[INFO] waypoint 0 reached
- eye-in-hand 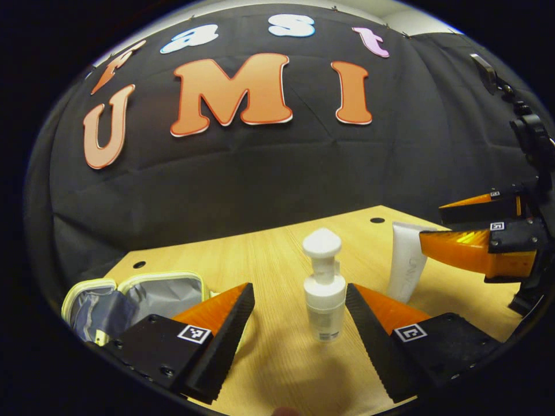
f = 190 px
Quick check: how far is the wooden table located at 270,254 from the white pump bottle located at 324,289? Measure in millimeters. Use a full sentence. Taking depth into account, the wooden table located at 270,254 and the white pump bottle located at 324,289 are 349 millimetres apart.
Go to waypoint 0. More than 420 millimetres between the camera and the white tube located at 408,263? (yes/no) No
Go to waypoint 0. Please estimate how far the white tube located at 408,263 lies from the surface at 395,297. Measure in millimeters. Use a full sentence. distance from the white tube located at 408,263 to the surface at 395,297 is roughly 83 millimetres
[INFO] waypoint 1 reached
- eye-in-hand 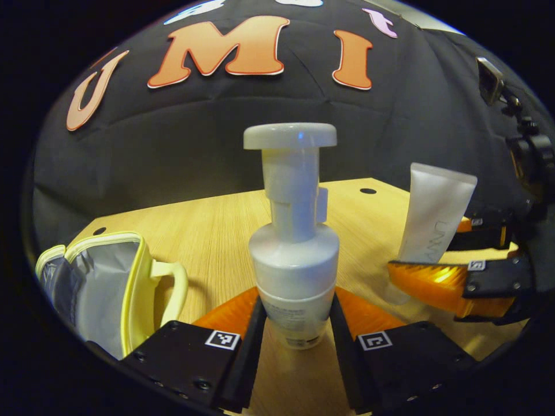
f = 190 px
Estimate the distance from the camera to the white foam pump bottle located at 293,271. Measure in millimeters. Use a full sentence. In this image, the depth of the white foam pump bottle located at 293,271 is roughly 76 millimetres.
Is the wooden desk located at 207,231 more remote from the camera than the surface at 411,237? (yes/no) Yes
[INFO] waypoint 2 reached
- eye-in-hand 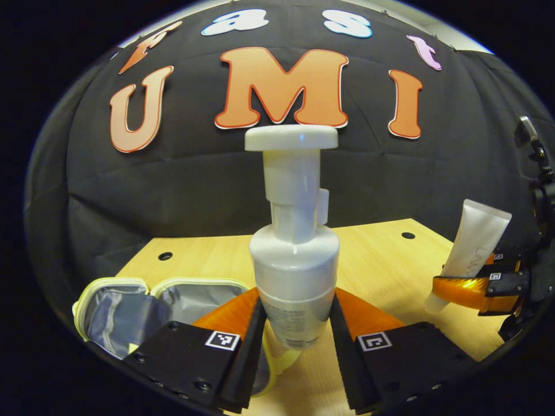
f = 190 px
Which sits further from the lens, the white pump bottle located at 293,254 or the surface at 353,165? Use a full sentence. Of the two, the surface at 353,165 and the white pump bottle located at 293,254, the farther is the surface at 353,165.
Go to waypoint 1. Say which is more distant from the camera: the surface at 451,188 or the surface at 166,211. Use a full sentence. Ranking the surface at 451,188 and the surface at 166,211 by depth, the farther comes out as the surface at 166,211.
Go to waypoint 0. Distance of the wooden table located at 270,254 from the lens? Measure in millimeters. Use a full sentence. The camera's distance to the wooden table located at 270,254 comes out to 505 millimetres.
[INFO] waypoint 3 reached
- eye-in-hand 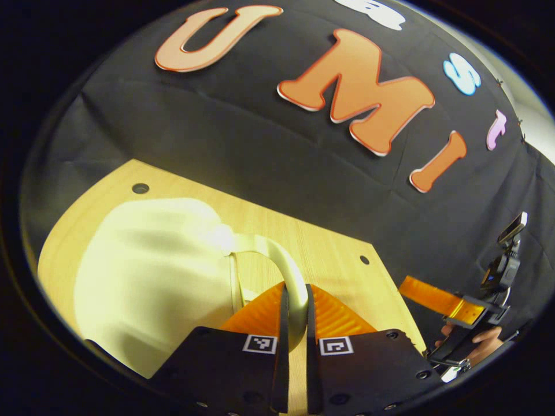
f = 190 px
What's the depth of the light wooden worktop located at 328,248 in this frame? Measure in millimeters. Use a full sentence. The estimated depth of the light wooden worktop located at 328,248 from the camera is 678 millimetres.
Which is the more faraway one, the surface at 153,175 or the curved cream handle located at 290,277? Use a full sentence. Of the surface at 153,175 and the curved cream handle located at 290,277, the one farther from the camera is the surface at 153,175.
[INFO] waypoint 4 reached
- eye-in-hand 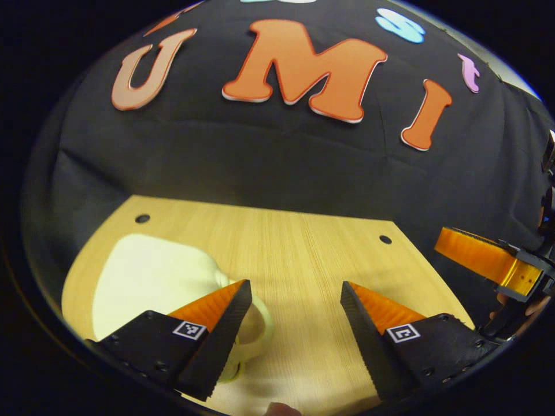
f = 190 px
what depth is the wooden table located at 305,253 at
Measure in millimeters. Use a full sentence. The image puts the wooden table located at 305,253 at a depth of 527 millimetres.
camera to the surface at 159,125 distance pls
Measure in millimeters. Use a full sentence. Along the camera's viewing axis, the surface at 159,125 is 390 millimetres out.
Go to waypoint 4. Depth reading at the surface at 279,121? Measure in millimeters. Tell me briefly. The camera depth at the surface at 279,121 is 418 millimetres.
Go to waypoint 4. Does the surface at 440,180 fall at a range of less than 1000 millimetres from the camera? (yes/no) Yes
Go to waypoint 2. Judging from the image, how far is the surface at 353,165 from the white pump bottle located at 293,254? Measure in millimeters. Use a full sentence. The Euclidean distance from the surface at 353,165 to the white pump bottle located at 293,254 measures 559 millimetres.
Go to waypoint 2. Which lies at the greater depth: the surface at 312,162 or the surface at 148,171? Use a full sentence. Of the surface at 312,162 and the surface at 148,171, the one sitting further away is the surface at 148,171.
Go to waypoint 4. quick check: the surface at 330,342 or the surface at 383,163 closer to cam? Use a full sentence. Of the surface at 330,342 and the surface at 383,163, nearest the camera position is the surface at 330,342.
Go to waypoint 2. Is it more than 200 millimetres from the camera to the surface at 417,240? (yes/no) Yes
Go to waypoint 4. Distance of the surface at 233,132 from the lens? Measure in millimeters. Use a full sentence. The range from the camera to the surface at 233,132 is 446 millimetres.
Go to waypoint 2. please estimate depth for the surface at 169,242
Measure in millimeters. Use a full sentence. The image puts the surface at 169,242 at a depth of 621 millimetres.
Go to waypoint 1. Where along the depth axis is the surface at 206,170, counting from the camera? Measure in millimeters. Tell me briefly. The surface at 206,170 sits 497 millimetres from the camera.
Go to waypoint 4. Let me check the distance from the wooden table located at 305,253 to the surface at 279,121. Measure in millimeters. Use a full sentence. The surface at 279,121 lies at a distance from the wooden table located at 305,253 of about 425 millimetres.
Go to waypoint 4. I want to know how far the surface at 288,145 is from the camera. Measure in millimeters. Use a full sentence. The distance between the lens and the surface at 288,145 is 466 millimetres.
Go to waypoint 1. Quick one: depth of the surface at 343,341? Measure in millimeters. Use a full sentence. Looking through the camera, the surface at 343,341 is about 64 millimetres away.
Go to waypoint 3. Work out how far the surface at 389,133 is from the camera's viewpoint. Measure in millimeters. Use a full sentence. The surface at 389,133 has a depth from the camera of 442 millimetres.
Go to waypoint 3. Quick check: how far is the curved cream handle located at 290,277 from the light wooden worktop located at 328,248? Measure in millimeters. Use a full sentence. The distance from the curved cream handle located at 290,277 to the light wooden worktop located at 328,248 is 590 millimetres.
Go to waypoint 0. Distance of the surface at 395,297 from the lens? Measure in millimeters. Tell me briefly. The surface at 395,297 sits 214 millimetres from the camera.
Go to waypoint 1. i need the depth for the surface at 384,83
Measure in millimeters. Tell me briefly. The camera depth at the surface at 384,83 is 468 millimetres.
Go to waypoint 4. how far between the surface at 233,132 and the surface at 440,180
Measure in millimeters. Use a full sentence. The vector from the surface at 233,132 to the surface at 440,180 has a length of 895 millimetres.
